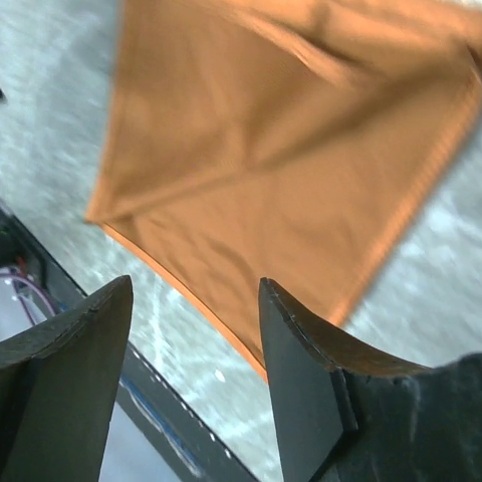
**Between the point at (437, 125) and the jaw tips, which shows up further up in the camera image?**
the point at (437, 125)

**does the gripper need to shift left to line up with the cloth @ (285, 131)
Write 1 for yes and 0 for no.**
0

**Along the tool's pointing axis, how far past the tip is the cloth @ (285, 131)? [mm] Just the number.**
111

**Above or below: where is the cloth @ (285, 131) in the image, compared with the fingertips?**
above

